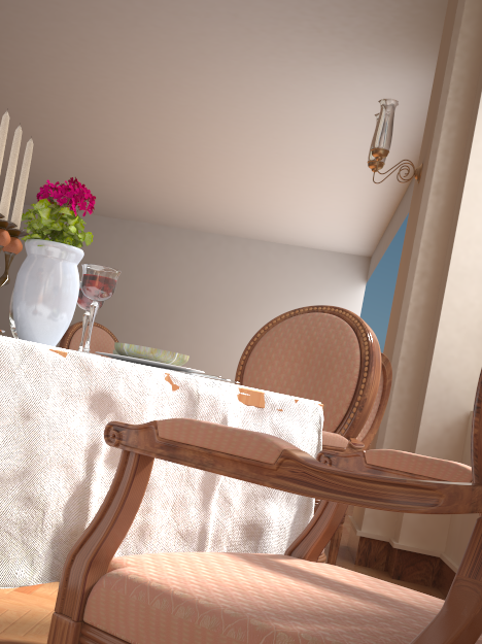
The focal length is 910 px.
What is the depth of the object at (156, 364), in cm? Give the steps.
Edge pixels: (95, 353), (204, 373)
True size: about 17.1 cm
Size in pixels = sqrt((204 - 95)^2 + (373 - 353)^2) = 111 px
Depth = focal length * true size / size in pixels = 910 * 17.1 / 111 = 140.2 cm
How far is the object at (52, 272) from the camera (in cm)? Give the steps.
Edge pixels: (72, 177), (46, 344)
True size: about 28.7 cm
Size in pixels = sqrt((72 - 46)^2 + (344 - 177)^2) = 169 px
Depth = focal length * true size / size in pixels = 910 * 28.7 / 169 = 154.5 cm
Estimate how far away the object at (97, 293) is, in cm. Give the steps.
Edge pixels: (102, 265), (80, 351)
True size: about 13.5 cm
Size in pixels = sqrt((102 - 80)^2 + (351 - 265)^2) = 89 px
Depth = focal length * true size / size in pixels = 910 * 13.5 / 89 = 138.0 cm
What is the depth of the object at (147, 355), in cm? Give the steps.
Edge pixels: (114, 347), (187, 361)
True size: about 11.5 cm
Size in pixels = sqrt((187 - 114)^2 + (361 - 347)^2) = 74 px
Depth = focal length * true size / size in pixels = 910 * 11.5 / 74 = 141.4 cm
